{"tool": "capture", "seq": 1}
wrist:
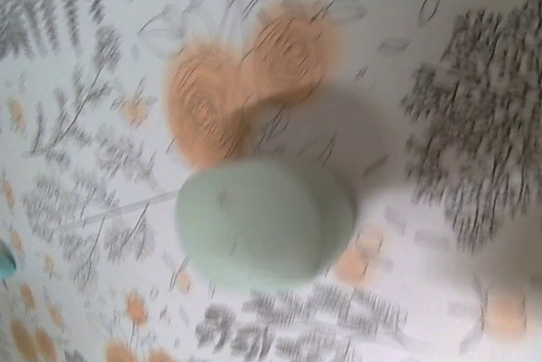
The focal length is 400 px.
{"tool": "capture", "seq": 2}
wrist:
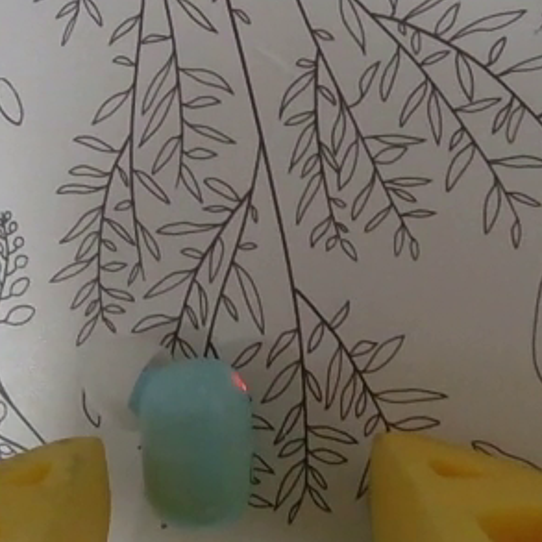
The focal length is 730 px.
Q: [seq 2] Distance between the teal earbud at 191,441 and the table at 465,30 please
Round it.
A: 6 centimetres
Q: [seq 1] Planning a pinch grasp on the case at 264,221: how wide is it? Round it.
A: 4 centimetres
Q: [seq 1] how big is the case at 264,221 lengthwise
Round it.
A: 6 centimetres
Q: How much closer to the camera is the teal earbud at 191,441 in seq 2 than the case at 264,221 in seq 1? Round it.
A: 3 centimetres
